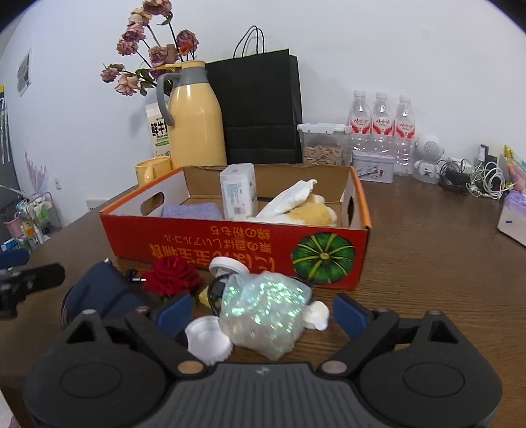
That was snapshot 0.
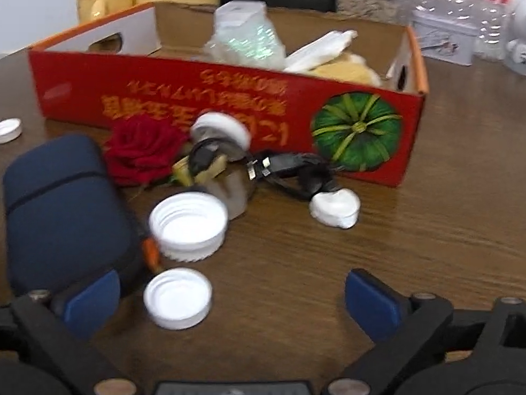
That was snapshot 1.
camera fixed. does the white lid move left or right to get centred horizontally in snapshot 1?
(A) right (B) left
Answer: A
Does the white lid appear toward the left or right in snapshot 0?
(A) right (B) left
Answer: A
